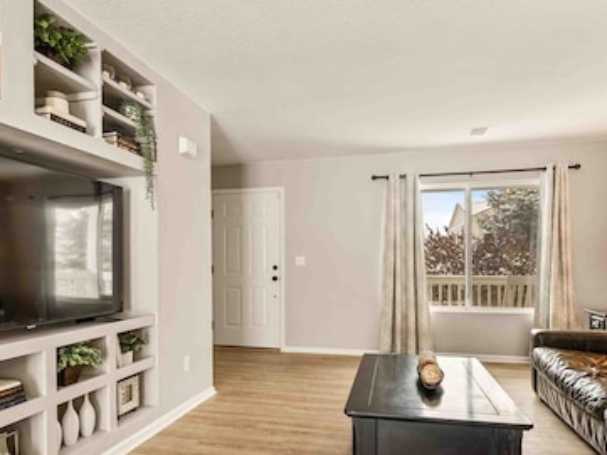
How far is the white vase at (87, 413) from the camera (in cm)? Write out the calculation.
Opposite edges: (86, 394), (89, 437)
Real size ≈ 23.3 cm
Size in pixels = √((89 - 86)² + (437 - 394)²) = 43 px
Focal length ≈ 460 px
Distance from the camera = focal length · real size / size in pixels = 460 · 23.3 / 43 = 249.3 cm
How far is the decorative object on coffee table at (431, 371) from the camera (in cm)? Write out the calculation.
Opposite edges: (430, 355), (430, 391)
Real size ≈ 17.5 cm
Size in pixels = 391 - 355 = 36 px
Distance from the camera = focal length · real size / size in pixels = 460 · 17.5 / 36 = 223.6 cm
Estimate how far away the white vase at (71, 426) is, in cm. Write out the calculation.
Opposite edges: (70, 401), (70, 445)
Real size ≈ 23.2 cm
Size in pixels = 445 - 401 = 44 px
Distance from the camera = focal length · real size / size in pixels = 460 · 23.2 / 44 = 242.5 cm
